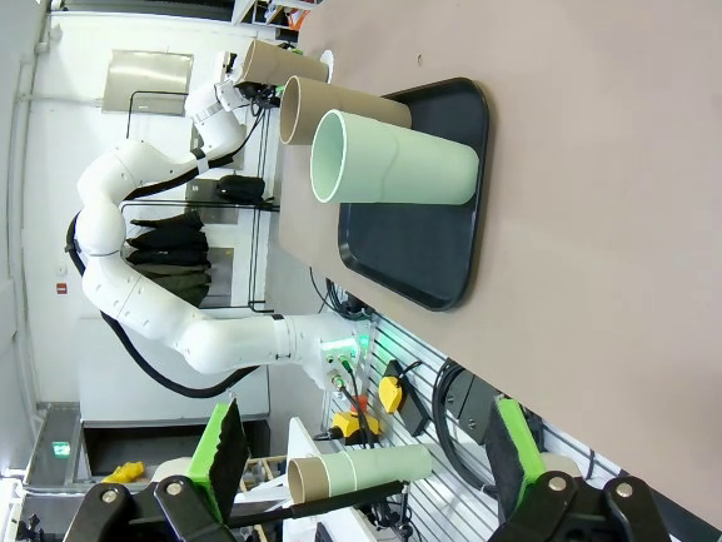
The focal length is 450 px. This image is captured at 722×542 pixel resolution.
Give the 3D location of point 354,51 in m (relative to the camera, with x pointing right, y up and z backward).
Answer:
(-0.010, 0.390, -0.743)

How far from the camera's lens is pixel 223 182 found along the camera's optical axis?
3.944 metres

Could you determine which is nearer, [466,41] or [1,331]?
[466,41]

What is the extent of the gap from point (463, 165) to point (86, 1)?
186.84 inches

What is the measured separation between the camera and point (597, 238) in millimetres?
329

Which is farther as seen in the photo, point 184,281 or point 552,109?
point 184,281

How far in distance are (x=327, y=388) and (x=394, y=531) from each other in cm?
36.1

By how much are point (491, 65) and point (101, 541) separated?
49.6cm

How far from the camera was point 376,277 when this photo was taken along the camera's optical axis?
2.104 ft

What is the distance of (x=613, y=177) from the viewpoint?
313 millimetres

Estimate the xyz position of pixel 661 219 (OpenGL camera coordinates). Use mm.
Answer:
(216, 38, -275)

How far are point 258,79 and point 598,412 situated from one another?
0.791m

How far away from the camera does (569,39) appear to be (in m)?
0.339

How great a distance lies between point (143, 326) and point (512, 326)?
0.743 m

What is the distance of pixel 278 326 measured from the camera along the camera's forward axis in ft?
3.172

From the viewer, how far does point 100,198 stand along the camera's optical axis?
0.855 metres

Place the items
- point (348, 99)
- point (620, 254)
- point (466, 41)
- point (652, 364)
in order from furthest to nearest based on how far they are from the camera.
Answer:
point (348, 99) → point (466, 41) → point (620, 254) → point (652, 364)

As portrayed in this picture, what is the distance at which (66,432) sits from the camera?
4.185 m

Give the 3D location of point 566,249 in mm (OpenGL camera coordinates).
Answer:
(174, 19, -358)

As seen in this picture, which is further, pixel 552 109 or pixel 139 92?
pixel 139 92

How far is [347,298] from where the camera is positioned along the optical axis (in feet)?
3.395

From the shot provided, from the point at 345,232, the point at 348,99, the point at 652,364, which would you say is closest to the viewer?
the point at 652,364

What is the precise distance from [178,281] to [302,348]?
3.281 metres
